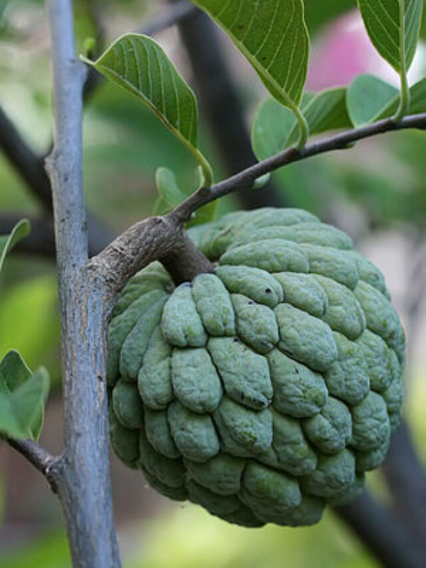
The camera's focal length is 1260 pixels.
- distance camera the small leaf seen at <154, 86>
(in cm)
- 35.0 cm
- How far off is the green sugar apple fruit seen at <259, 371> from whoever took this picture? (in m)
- 0.346 m
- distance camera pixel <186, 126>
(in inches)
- 14.2 in
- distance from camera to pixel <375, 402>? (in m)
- 0.363 m
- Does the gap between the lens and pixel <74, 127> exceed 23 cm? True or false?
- true
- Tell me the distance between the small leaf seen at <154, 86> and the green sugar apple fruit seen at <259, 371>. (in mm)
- 84 mm
